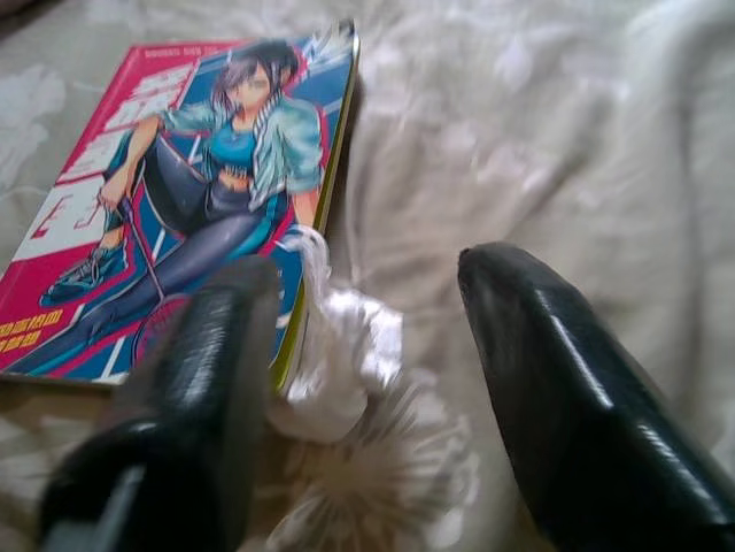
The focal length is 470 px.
In this picture, how far from the camera is the surface at (100, 407)? Roughly is fine. Depth: 7 inches.
Give the depth of the surface at (261, 74) relative to the camera. Roughly is fine. It's roughly 10 inches from the lens.
How much is the distance from the surface at (608, 179) to the surface at (508, 250)? Roughly is fine. Looks like 6 inches.
